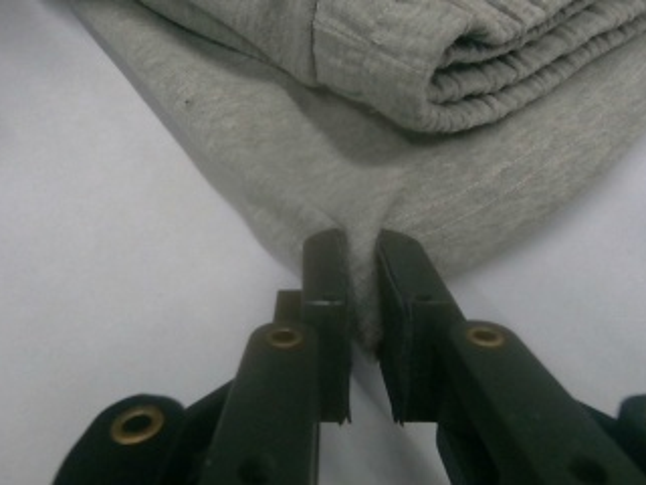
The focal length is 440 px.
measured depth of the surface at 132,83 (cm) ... 14
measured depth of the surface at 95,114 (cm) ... 14
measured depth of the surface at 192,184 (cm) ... 13
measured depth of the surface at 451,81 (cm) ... 11
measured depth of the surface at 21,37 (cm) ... 16
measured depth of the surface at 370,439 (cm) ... 10
